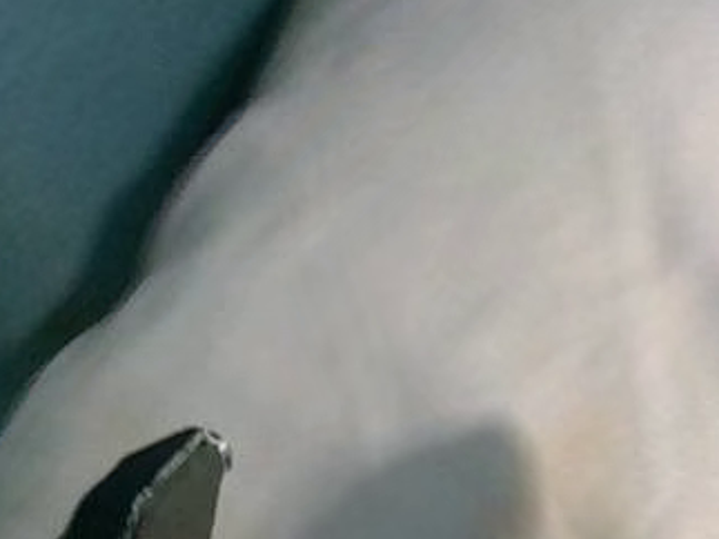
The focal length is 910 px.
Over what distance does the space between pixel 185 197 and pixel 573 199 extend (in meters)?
0.077

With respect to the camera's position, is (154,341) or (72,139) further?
(72,139)

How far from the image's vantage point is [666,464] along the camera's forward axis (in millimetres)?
137

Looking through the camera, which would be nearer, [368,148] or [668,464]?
[668,464]

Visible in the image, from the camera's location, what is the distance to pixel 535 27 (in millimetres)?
192

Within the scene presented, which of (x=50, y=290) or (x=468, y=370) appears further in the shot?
(x=50, y=290)

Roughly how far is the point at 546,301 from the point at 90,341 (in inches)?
3.25

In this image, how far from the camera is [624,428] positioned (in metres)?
0.141

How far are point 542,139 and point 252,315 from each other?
0.210 feet

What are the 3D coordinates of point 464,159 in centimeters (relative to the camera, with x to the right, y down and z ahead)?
(2.0, -2.0, 17.3)

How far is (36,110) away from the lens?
21.7 cm

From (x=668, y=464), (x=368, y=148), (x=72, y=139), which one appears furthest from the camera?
(x=72, y=139)

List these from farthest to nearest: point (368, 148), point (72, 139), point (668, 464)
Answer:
point (72, 139)
point (368, 148)
point (668, 464)

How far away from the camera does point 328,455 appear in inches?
5.70

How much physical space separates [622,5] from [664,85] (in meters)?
0.024

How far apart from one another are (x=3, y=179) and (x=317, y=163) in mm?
92

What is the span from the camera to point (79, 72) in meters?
0.224

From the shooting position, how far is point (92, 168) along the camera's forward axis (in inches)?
9.82

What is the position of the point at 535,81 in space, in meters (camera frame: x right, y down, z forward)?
(0.035, -0.037, 0.183)

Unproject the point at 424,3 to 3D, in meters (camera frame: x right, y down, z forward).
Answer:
(0.014, -0.058, 0.206)

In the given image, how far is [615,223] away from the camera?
0.162 m

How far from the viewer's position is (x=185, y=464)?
0.100 meters
